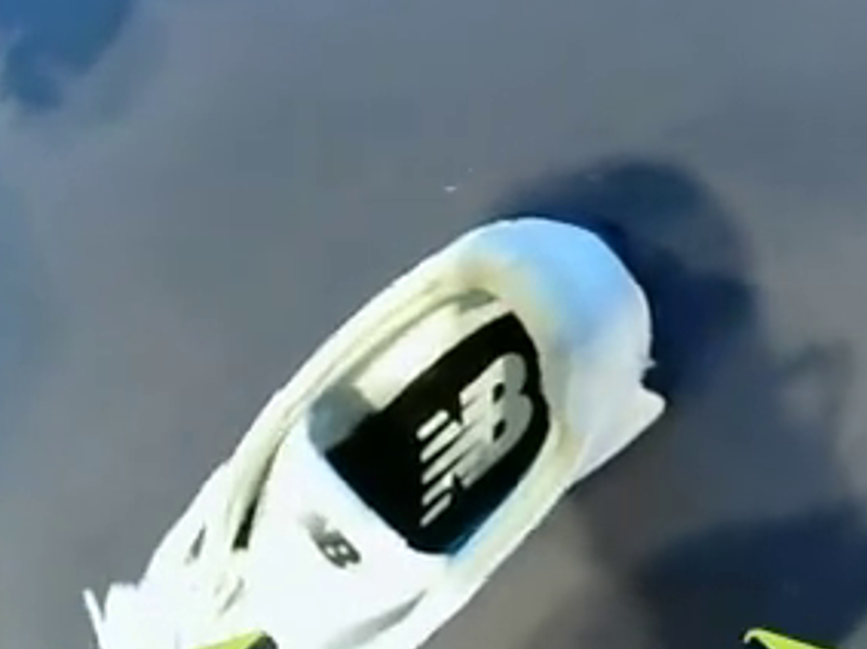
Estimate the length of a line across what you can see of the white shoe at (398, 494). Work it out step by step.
Physical span ≈ 7.4 cm
Opposite edges: (289, 384), (483, 580)
Span in the image = √((483 − 289)² + (580 − 384)²) = 276 px
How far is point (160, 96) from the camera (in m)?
0.26
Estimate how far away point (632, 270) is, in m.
0.24
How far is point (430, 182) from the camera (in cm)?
24.7
